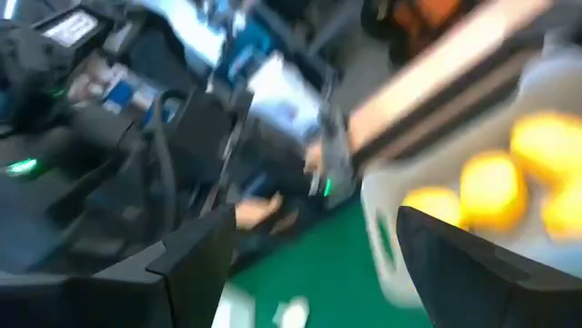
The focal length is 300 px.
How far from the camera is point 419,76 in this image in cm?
46.3

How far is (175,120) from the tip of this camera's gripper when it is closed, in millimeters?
129

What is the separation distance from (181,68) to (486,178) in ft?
1.357

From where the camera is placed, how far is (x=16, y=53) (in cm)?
19.8

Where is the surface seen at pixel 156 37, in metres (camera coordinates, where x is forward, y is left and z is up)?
(0.417, 0.191, 0.182)

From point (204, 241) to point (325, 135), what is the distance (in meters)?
0.473

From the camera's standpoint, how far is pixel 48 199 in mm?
167

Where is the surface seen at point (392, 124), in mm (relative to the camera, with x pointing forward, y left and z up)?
(432, -149, 60)

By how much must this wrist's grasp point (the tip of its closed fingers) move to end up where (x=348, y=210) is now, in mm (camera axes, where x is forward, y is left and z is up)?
(321, -73, -46)

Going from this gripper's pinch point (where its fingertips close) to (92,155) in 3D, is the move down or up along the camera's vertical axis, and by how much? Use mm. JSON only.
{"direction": "up", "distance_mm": 26}

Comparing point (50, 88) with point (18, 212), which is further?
point (50, 88)

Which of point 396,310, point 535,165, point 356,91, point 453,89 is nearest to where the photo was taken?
point 535,165

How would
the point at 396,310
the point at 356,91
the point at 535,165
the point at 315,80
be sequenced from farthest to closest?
the point at 315,80, the point at 356,91, the point at 396,310, the point at 535,165

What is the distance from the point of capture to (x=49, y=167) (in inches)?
6.86

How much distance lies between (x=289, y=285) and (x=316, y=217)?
109mm

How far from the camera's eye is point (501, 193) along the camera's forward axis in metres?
0.240

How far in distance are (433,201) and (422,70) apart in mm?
276

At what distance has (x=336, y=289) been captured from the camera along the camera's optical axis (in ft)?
1.214

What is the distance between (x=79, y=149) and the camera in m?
0.197

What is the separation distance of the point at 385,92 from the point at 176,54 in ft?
1.138

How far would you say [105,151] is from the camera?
214 millimetres

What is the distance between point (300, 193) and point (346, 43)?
86.35 inches

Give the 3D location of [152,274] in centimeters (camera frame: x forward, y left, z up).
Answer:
(5.8, 2.7, -2.1)

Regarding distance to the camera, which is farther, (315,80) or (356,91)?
(315,80)

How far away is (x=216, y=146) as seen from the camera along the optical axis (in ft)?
0.705

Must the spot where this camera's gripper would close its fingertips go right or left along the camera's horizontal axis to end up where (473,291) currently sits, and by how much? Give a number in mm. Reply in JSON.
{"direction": "right", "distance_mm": 32}
